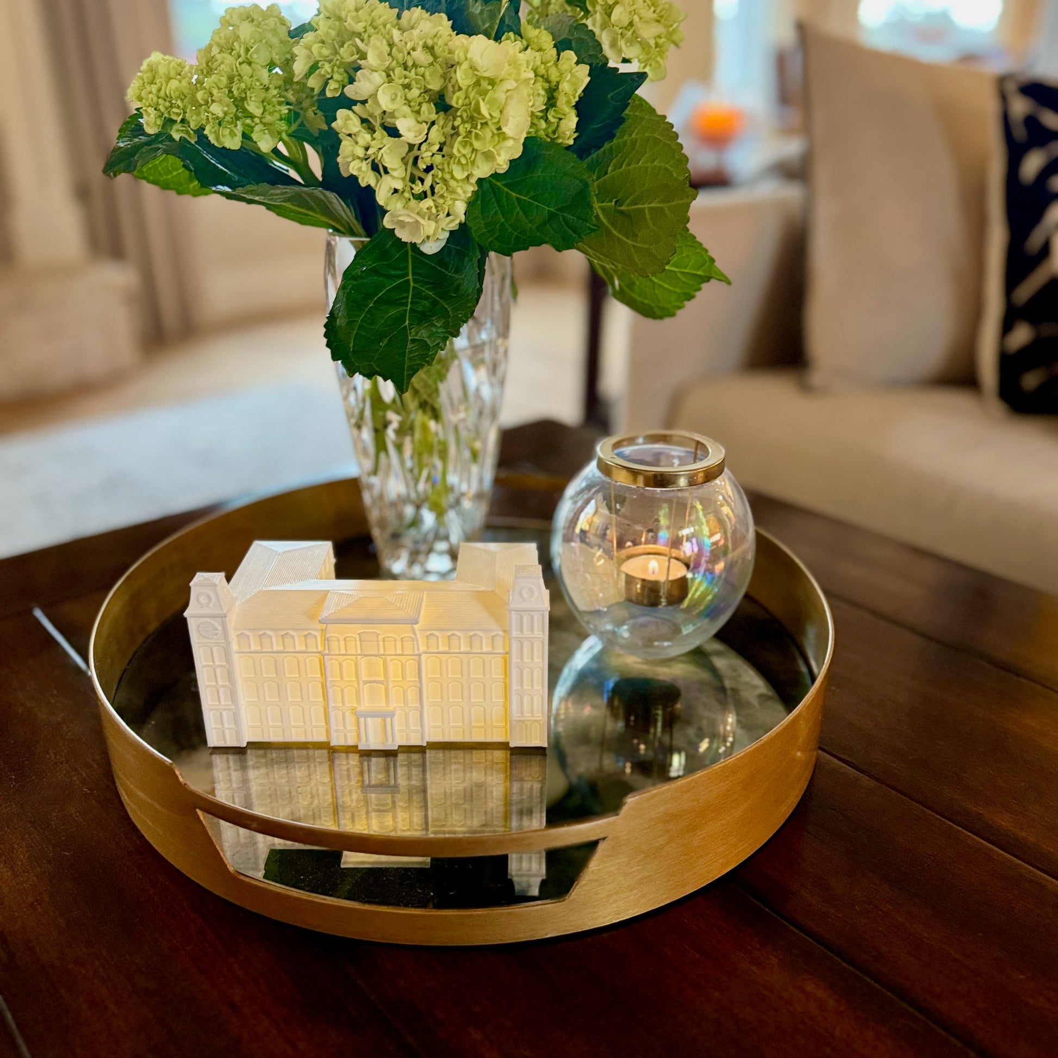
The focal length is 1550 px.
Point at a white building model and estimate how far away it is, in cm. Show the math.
Location: (372, 652)
Edges: (194, 648), (546, 652)
Span in pixels = √((546 − 194)² + (652 − 648)²) = 352 px
True span ≈ 18.4 cm
Distance from the camera = focal length × true span ÷ span in pixels = 1550 × 18.4 ÷ 352 = 81.0 cm
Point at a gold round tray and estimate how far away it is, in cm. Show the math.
Location: (628, 839)
Edges: (99, 702), (787, 813)
Span in pixels = √((787 − 99)² + (813 − 702)²) = 697 px
True span ≈ 33.7 cm
Distance from the camera = focal length × true span ÷ span in pixels = 1550 × 33.7 ÷ 697 = 74.9 cm
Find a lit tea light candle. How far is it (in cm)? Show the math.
Location: (653, 577)
Edges: (621, 560), (685, 593)
Span in pixels = √((685 − 621)² + (593 − 560)²) = 72 px
True span ≈ 4.1 cm
Distance from the camera = focal length × true span ÷ span in pixels = 1550 × 4.1 ÷ 72 = 88.3 cm
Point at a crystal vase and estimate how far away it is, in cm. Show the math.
Location: (429, 435)
Edges: (416, 578), (492, 254)
Span in pixels = √((492 − 416)² + (578 − 254)²) = 333 px
True span ≈ 20.8 cm
Distance from the camera = focal length × true span ÷ span in pixels = 1550 × 20.8 ÷ 333 = 96.8 cm
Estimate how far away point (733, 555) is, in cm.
87.5
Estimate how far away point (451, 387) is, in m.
0.95
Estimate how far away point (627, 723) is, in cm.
86.6
